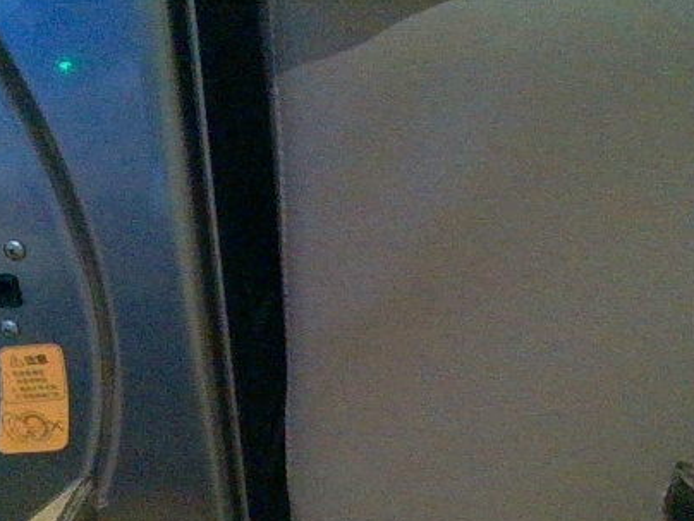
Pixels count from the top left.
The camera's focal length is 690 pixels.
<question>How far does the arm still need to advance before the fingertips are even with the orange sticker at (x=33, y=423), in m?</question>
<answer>approximately 0.182 m</answer>
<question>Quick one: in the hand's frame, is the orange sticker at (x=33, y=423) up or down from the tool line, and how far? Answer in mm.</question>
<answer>130 mm down</answer>
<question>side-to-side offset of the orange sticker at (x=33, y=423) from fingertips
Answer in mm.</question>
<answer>141 mm to the left</answer>
